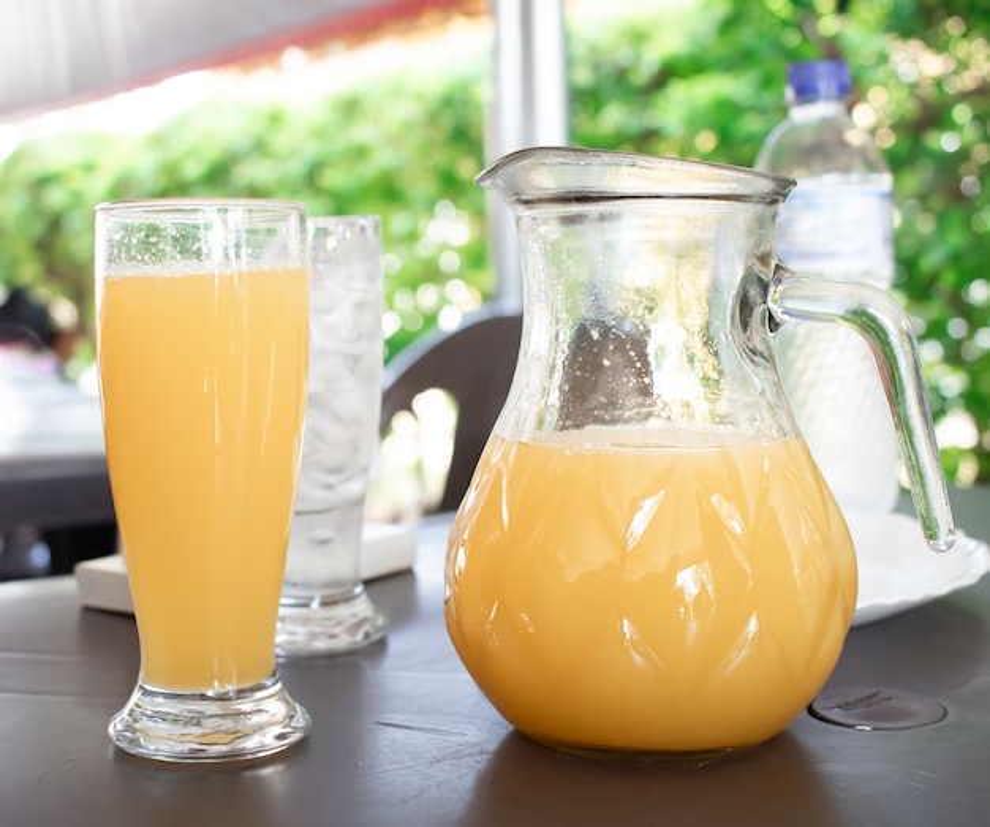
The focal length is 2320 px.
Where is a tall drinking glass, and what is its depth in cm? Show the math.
Pixel: (201, 460)
Endpoints: (201, 200), (211, 759)
Size in the image = sqrt((211 - 201)**2 + (759 - 200)**2) = 559 px
Actual size ~ 18.9 cm
Depth = focal length * actual size / size in the image = 2320 * 18.9 / 559 = 78.4 cm
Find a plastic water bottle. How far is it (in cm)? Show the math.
Pixel: (835, 250)
Endpoints: (816, 60), (854, 509)
Size in the image = sqrt((854 - 816)**2 + (509 - 60)**2) = 451 px
Actual size ~ 22.3 cm
Depth = focal length * actual size / size in the image = 2320 * 22.3 / 451 = 114.7 cm
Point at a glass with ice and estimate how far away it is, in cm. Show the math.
Pixel: (337, 443)
Endpoints: (321, 652), (353, 215)
Size in the image = sqrt((353 - 321)**2 + (652 - 215)**2) = 438 px
Actual size ~ 17.8 cm
Depth = focal length * actual size / size in the image = 2320 * 17.8 / 438 = 94.3 cm
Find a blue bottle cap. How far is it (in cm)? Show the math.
Pixel: (818, 81)
Endpoints: (788, 84), (851, 78)
Size in the image = sqrt((851 - 788)**2 + (84 - 78)**2) = 63 px
Actual size ~ 3.2 cm
Depth = focal length * actual size / size in the image = 2320 * 3.2 / 63 = 117.8 cm
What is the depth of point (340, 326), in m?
0.934
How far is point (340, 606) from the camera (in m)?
0.940
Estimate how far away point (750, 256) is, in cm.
77.7
